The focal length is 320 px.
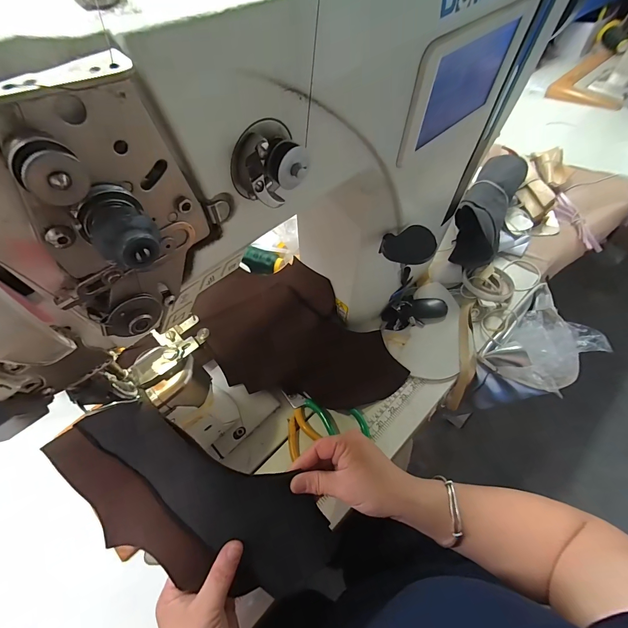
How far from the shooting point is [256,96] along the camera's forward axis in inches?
5.61

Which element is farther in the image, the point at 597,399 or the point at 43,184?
the point at 597,399

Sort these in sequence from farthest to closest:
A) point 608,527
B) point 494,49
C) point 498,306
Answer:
1. point 498,306
2. point 608,527
3. point 494,49

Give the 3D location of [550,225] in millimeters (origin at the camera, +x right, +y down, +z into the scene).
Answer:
(476, -177, 628)

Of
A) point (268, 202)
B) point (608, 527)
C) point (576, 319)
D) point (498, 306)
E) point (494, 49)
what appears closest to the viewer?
point (268, 202)

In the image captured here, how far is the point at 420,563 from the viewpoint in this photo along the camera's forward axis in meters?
0.445

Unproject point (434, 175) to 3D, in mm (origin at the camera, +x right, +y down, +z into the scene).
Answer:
(152, -173, 395)

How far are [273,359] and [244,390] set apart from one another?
5.9cm

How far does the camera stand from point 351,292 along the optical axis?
430 mm

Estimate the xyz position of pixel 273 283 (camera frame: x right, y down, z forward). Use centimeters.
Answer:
(-6.7, -5.0, 52.5)

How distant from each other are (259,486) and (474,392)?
0.387 metres

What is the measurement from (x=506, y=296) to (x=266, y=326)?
0.389m

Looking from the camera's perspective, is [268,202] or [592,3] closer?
[268,202]

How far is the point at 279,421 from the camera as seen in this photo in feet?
1.422

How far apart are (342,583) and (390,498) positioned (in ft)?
1.122

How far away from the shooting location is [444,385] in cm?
44.4

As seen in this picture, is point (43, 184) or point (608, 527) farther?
point (608, 527)

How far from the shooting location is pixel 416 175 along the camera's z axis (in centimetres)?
40.6

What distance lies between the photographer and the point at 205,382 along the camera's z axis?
33.6 cm

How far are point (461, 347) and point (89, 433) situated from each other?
0.455 metres

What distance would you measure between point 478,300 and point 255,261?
0.391 meters

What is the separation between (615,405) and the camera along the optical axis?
42.01 inches

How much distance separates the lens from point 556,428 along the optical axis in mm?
1055
